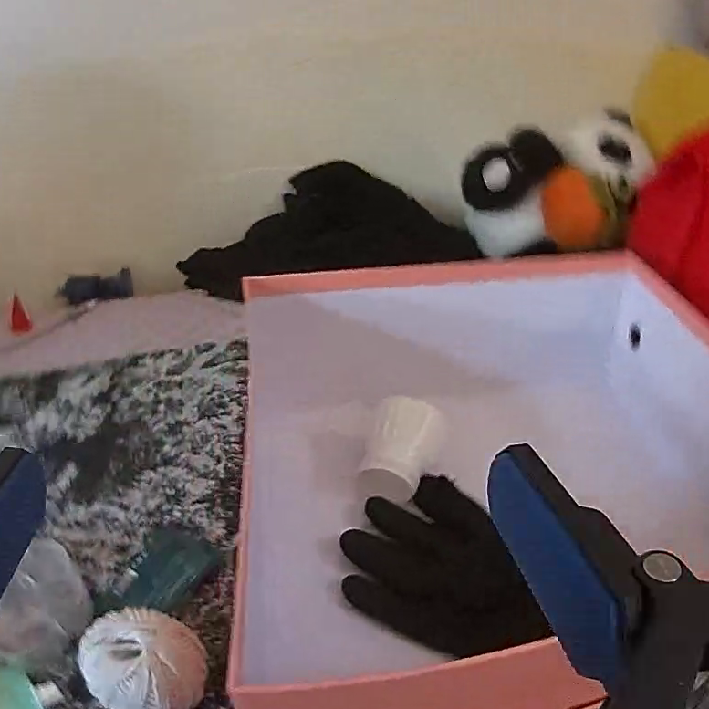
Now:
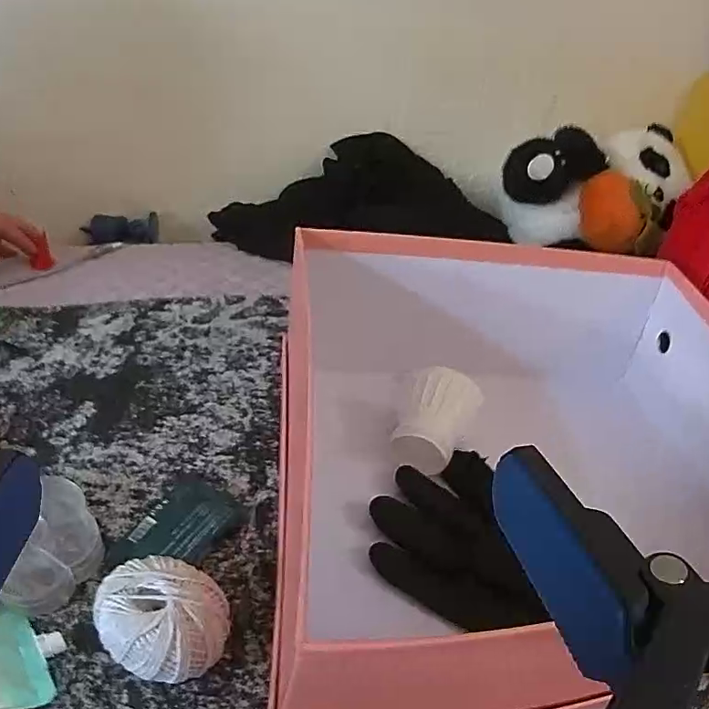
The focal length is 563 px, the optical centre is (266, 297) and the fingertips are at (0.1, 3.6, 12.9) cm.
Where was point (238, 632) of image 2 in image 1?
[220, 672]
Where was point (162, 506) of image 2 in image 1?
[143, 559]
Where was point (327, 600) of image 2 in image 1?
[300, 636]
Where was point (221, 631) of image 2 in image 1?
[197, 674]
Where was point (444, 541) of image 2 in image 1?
[417, 568]
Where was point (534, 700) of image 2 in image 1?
out of view
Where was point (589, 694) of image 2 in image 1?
[577, 704]
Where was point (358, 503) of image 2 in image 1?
[328, 538]
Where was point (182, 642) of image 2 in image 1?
[158, 687]
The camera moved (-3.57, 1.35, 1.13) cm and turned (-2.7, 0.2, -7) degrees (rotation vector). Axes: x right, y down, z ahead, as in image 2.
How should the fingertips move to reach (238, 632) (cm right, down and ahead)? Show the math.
Same point in image 1: (220, 672)
Lens distortion: too large to triangulate
Depth by eye ≈ 25.4 cm
Right of the camera ≈ -1.5 cm
Down from the camera ≈ 17.4 cm
Offset = (right, down, depth) - fingertips = (-1.5, 17.4, 25.4) - (0.1, 3.6, 12.9) = (-1.6, 13.8, 12.5) cm
Between the fingers? no
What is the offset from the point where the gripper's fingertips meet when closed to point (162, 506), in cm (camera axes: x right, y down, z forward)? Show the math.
Same point in image 1: (143, 559)
Lens distortion: too large to triangulate
Depth by eye ≈ 32.4 cm
Right of the camera ≈ -6.4 cm
Down from the camera ≈ 12.8 cm
Offset = (right, down, depth) - fingertips = (-6.4, 12.8, 32.4) - (0.1, 3.6, 12.9) = (-6.5, 9.2, 19.5) cm
Between the fingers? no
